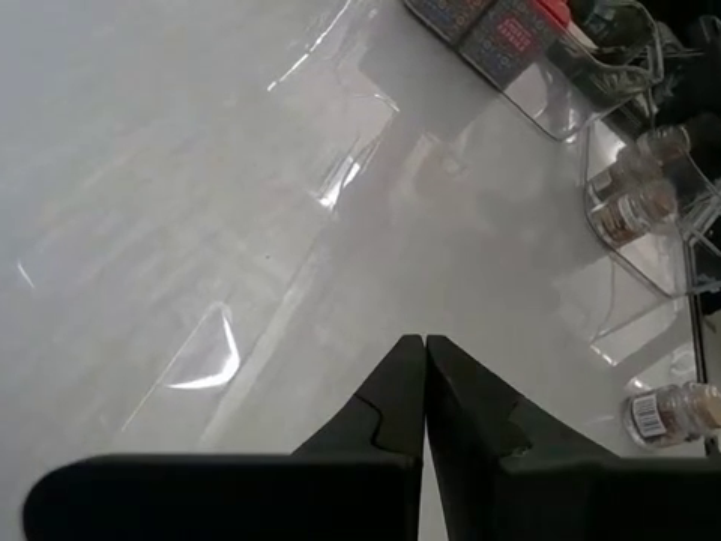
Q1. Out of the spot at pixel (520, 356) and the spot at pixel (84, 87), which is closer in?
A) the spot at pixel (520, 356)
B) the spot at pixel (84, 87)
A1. B

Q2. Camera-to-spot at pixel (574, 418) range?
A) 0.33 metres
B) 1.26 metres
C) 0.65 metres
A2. A

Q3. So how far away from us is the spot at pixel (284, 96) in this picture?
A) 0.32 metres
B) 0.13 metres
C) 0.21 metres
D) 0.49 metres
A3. A

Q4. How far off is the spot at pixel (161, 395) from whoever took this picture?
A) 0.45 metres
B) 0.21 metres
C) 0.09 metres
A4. B

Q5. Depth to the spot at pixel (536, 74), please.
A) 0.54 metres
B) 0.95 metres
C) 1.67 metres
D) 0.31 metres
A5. A

